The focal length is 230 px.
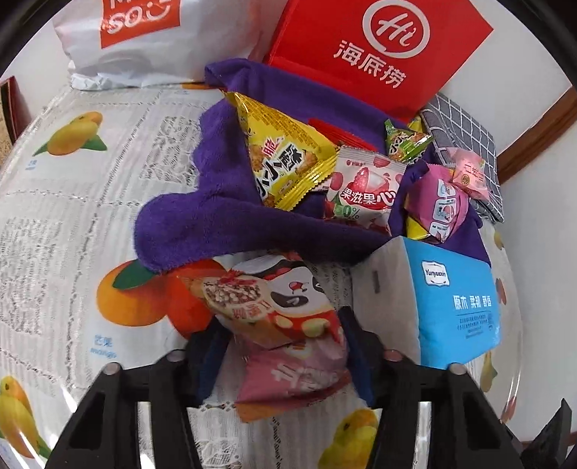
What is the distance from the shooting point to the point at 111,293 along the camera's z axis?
0.100 metres

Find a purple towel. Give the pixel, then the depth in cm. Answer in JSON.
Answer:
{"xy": [220, 209], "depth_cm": 11.1}

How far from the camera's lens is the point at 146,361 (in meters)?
0.093

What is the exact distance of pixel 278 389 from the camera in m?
0.073

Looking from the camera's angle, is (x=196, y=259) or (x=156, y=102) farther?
(x=156, y=102)

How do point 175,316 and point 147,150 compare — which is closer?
point 175,316

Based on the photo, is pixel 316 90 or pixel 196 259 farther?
pixel 316 90

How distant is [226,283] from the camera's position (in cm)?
9.3

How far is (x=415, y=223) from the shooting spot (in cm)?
18.8

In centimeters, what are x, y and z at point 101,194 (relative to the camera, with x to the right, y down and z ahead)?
(-13.1, -3.1, 12.2)

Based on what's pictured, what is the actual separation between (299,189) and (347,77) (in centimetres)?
19.7

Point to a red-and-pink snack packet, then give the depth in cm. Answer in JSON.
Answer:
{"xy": [284, 318], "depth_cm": 8.4}

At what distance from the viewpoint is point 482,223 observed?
25.0cm

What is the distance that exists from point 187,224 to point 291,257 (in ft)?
0.195

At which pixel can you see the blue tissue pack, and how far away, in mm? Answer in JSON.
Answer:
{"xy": [457, 303], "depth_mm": 115}

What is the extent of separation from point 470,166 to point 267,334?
0.235 m

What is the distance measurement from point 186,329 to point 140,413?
0.196 feet

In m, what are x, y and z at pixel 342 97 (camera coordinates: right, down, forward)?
(0.068, -0.173, 0.249)

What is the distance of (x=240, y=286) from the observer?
3.67 inches

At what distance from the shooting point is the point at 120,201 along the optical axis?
0.126 meters
